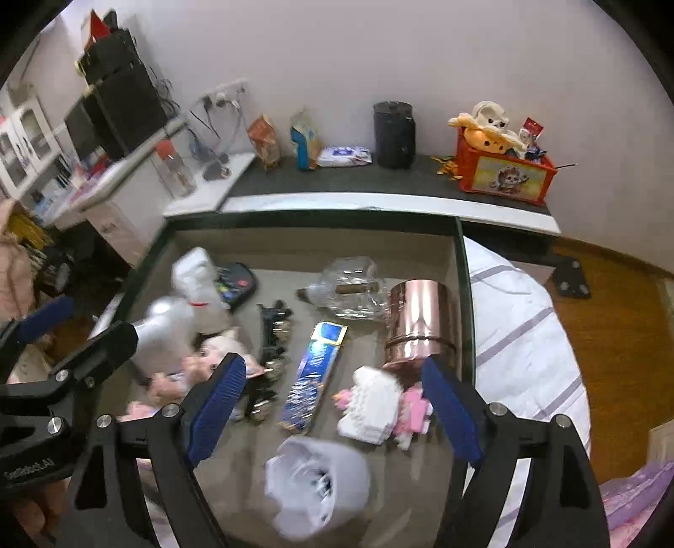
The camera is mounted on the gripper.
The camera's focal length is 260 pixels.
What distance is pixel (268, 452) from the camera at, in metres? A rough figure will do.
0.15 metres
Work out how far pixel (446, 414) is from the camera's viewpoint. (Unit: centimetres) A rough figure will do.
8 centimetres
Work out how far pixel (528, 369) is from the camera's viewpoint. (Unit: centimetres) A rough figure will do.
15 centimetres
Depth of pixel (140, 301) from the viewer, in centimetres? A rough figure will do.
20 centimetres
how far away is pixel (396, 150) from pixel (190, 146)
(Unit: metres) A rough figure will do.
0.91 metres
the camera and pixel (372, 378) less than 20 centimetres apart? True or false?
True
